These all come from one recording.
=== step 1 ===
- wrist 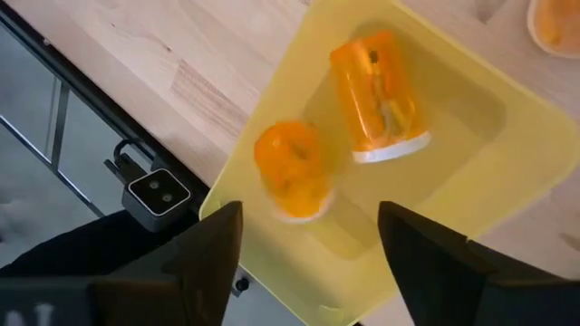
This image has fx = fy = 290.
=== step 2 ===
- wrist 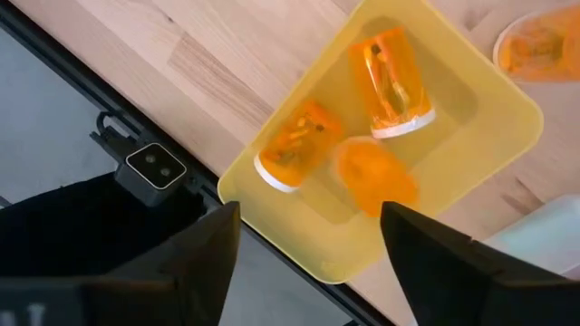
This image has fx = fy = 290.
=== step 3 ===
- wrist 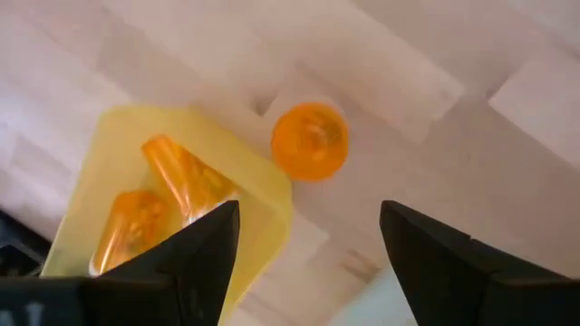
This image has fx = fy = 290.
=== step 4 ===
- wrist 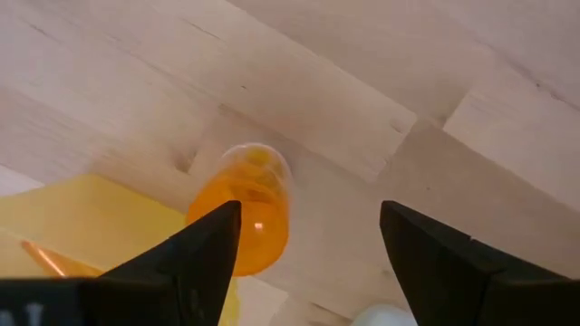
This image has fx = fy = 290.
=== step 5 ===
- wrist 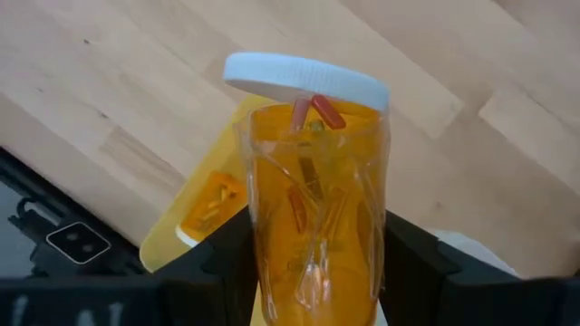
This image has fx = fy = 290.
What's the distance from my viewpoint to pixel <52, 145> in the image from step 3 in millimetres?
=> Around 253 millimetres
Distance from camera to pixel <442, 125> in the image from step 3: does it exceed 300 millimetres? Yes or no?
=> No
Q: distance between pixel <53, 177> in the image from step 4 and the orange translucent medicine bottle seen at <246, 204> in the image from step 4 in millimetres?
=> Around 141 millimetres
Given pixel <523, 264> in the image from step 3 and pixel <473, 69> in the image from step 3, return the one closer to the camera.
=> Pixel <523, 264> in the image from step 3
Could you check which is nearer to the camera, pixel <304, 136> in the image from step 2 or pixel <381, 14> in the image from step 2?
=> Pixel <381, 14> in the image from step 2
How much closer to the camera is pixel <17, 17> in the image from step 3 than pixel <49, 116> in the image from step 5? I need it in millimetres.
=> 80 millimetres
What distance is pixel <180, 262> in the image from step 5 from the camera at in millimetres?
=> Around 63 millimetres
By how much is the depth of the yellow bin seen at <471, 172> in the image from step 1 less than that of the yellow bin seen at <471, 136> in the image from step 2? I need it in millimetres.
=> 44 millimetres
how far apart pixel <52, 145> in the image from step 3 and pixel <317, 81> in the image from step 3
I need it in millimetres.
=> Around 234 millimetres
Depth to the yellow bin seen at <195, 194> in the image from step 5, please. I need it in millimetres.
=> Around 252 millimetres
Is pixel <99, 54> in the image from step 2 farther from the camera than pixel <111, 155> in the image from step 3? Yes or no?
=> Yes
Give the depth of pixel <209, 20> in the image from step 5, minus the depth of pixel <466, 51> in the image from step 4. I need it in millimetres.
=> 141 millimetres
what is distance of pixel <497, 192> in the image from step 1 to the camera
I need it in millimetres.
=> Around 186 millimetres
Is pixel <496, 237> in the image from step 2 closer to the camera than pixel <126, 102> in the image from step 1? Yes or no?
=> Yes
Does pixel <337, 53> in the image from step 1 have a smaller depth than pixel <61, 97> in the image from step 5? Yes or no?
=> Yes
